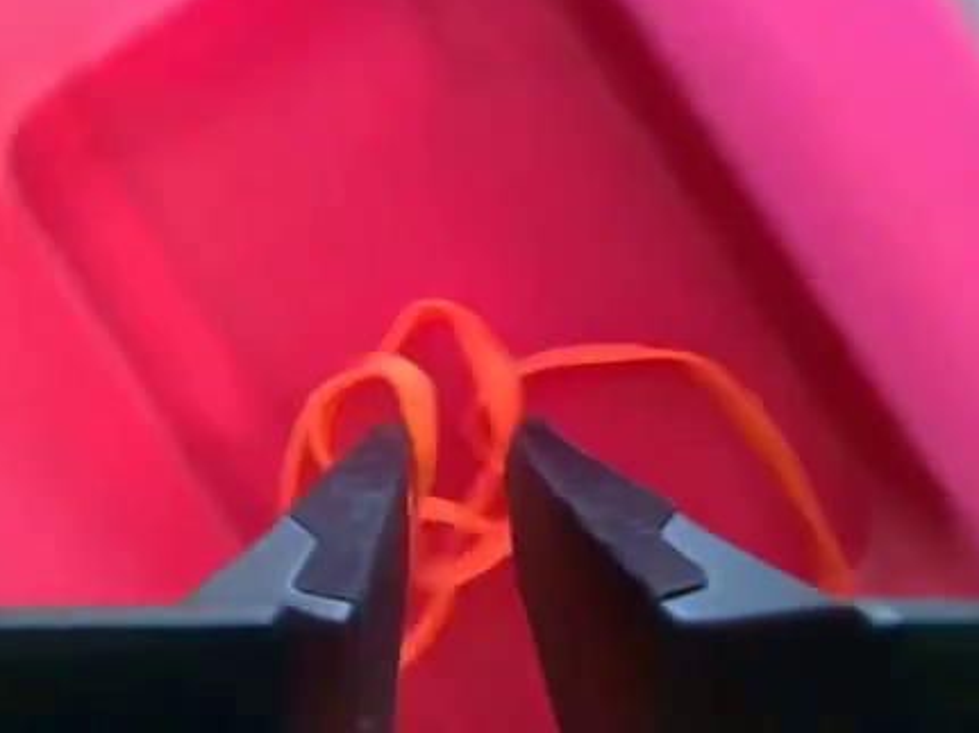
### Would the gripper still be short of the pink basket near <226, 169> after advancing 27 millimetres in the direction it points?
Yes.

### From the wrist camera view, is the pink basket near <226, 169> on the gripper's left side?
Yes.

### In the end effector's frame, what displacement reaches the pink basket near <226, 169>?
43 millimetres left, then 34 millimetres up, then 46 millimetres forward.

